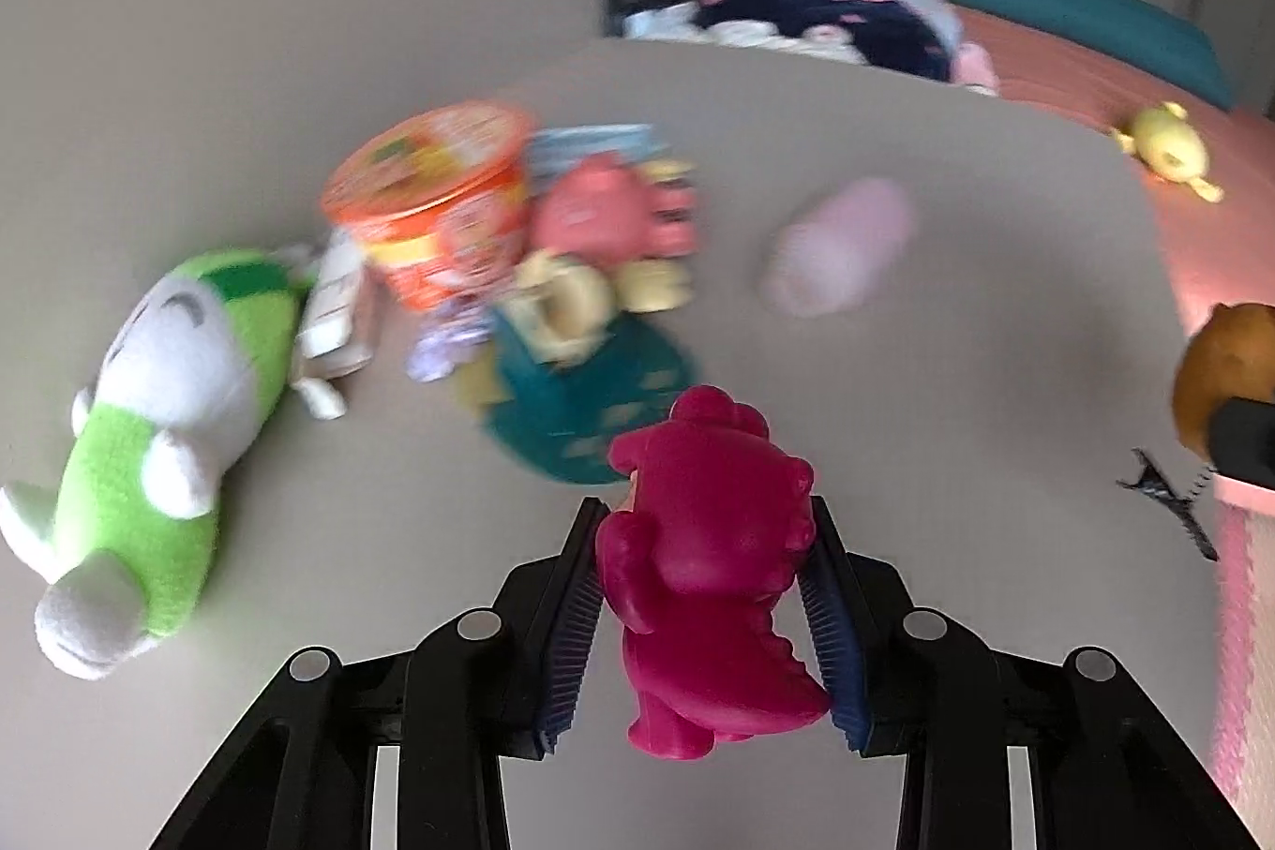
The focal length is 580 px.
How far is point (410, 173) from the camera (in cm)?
20.8
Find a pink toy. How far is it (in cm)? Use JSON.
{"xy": [711, 541], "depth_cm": 8.8}
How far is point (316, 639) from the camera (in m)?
0.155
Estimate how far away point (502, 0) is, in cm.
36.5
